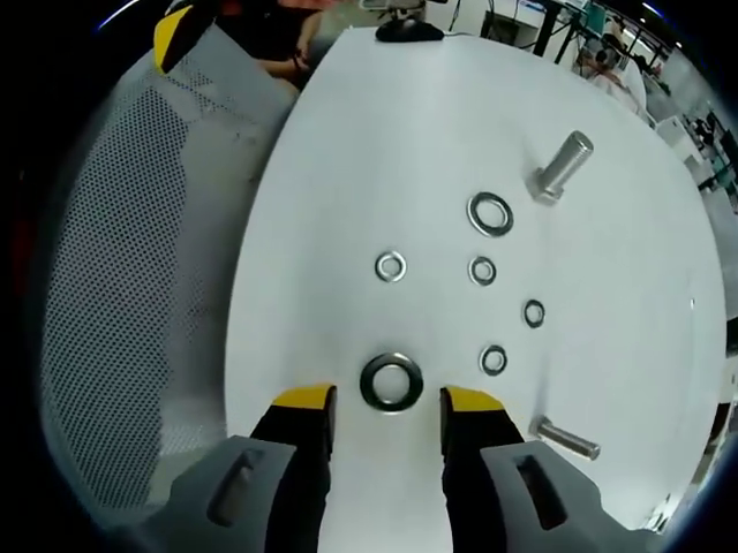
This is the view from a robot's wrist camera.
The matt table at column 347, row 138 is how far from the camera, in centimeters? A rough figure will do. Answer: 18
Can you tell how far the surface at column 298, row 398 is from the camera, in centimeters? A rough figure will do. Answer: 9
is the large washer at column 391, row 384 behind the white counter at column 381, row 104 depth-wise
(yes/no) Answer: No.
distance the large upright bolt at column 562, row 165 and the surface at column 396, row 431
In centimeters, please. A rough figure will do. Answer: 21
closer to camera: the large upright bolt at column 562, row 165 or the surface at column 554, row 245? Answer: large upright bolt at column 562, row 165
